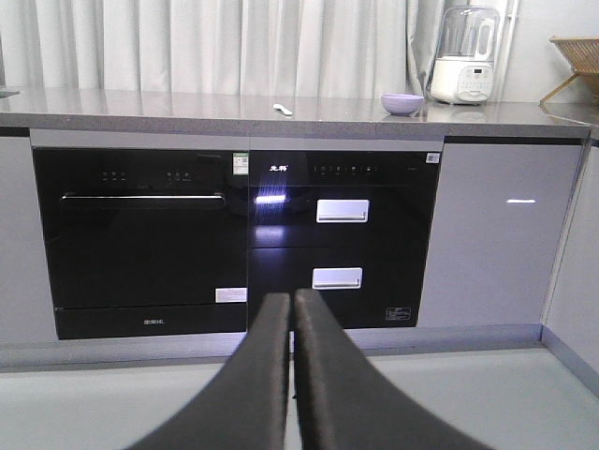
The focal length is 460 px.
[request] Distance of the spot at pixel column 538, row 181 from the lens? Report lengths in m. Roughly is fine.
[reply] 1.45 m
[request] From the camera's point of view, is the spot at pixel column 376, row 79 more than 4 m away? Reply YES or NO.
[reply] NO
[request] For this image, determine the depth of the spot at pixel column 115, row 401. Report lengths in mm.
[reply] 1372 mm
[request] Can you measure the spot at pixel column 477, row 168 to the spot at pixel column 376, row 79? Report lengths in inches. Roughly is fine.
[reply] 25 in
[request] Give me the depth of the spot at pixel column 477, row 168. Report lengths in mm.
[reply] 1410 mm
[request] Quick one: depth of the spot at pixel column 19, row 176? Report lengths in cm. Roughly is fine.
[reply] 127 cm
